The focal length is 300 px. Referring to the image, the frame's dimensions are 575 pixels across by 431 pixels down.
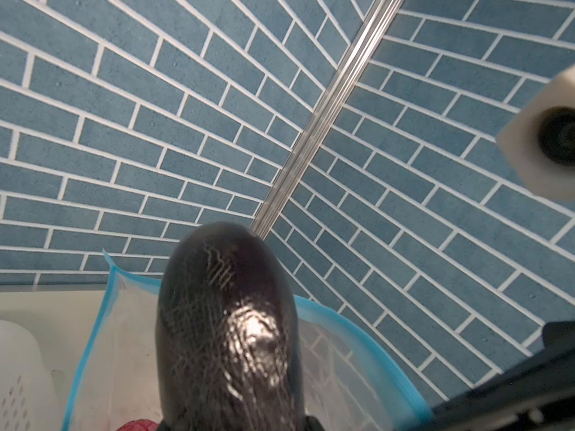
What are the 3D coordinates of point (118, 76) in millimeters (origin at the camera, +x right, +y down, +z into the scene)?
(-217, -165, 375)

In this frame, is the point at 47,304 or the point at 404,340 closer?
the point at 47,304

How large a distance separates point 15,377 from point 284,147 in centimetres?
57.0

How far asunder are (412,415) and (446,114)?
565mm

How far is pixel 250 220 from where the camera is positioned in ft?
2.369

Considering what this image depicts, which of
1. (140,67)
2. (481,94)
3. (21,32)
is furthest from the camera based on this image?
(481,94)

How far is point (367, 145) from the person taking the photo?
25.03 inches

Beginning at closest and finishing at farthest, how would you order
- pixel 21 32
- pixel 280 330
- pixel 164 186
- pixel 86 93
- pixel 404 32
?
pixel 280 330, pixel 21 32, pixel 86 93, pixel 164 186, pixel 404 32

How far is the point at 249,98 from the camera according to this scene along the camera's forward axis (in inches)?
21.35

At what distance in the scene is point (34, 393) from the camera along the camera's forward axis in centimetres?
20.2

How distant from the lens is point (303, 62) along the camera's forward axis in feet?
1.930

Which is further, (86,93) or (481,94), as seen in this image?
(481,94)

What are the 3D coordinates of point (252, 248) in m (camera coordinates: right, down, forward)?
(-0.010, 0.008, 0.078)

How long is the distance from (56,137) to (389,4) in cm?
60.0

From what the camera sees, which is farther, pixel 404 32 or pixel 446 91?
pixel 404 32

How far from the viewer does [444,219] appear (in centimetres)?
54.3

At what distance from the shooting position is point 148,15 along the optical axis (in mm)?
371

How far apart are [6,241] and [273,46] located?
48.7 cm

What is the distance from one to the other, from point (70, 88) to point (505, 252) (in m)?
0.623

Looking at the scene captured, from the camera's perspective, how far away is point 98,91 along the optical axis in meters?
0.366

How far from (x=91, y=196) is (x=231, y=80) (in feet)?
0.904

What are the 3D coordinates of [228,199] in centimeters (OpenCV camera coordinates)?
(-12.8, -2.9, 63.1)

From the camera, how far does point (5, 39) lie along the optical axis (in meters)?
0.285
